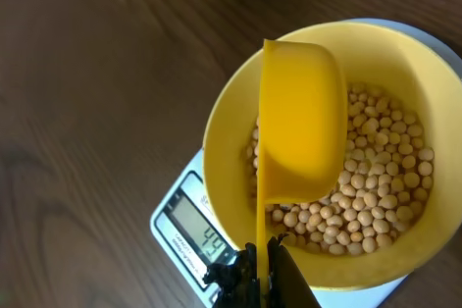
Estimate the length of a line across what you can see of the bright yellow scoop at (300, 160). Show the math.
Physical size ≈ 2.9 cm
Edges: (258, 159), (343, 162)
Size in the image = sqrt((343 - 258)^2 + (162 - 159)^2) = 85 px
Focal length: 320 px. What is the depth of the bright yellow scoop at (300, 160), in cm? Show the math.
Distance from the camera = focal length * physical size / size in the image = 320 * 2.9 / 85 = 10.9 cm
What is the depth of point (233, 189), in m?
0.168
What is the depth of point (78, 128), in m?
0.329
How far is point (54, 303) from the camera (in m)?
0.288
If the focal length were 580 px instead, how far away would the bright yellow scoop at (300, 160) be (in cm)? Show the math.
Distance from the camera = focal length * physical size / size in the image = 580 * 2.9 / 85 = 19.8 cm
